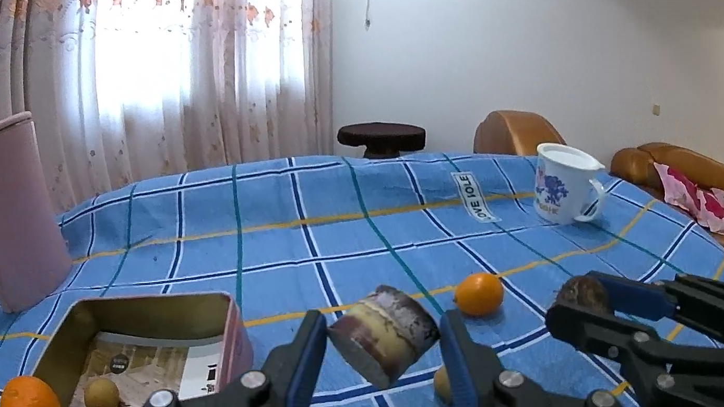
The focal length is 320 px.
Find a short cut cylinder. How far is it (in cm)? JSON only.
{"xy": [384, 334], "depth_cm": 10.6}
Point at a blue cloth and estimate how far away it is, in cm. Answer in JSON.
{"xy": [287, 257], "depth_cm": 31.2}
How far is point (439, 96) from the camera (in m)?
2.29
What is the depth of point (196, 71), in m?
1.05
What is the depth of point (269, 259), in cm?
30.7
